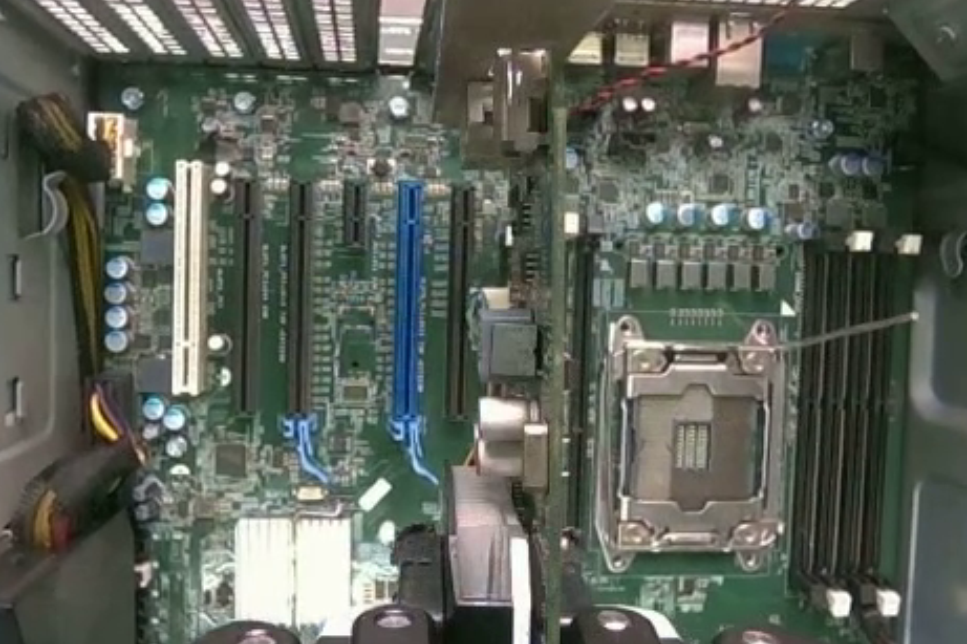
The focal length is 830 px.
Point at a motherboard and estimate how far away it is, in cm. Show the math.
Pixel: (317, 261)
Edges: (107, 351), (904, 339)
Size in pixels = sqrt((904 - 107)^2 + (351 - 339)^2) = 797 px
Real size: about 31.7 cm
Depth = focal length * real size / size in pixels = 830 * 31.7 / 797 = 33.0 cm
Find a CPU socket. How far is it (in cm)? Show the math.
Pixel: (689, 454)
Edges: (686, 550), (693, 345)
Size in pixels = sqrt((693 - 686)^2 + (550 - 345)^2) = 205 px
Real size: about 8.3 cm
Depth = focal length * real size / size in pixels = 830 * 8.3 / 205 = 33.6 cm
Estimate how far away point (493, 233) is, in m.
0.32
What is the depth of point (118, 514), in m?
0.28
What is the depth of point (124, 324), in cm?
30.9
